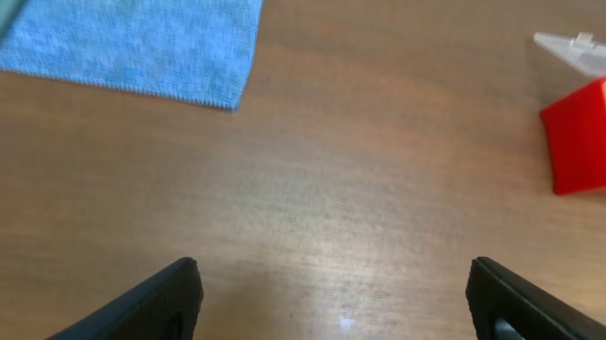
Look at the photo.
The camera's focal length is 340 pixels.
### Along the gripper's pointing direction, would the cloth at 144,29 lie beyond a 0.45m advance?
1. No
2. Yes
1

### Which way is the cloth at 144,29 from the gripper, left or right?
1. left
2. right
1

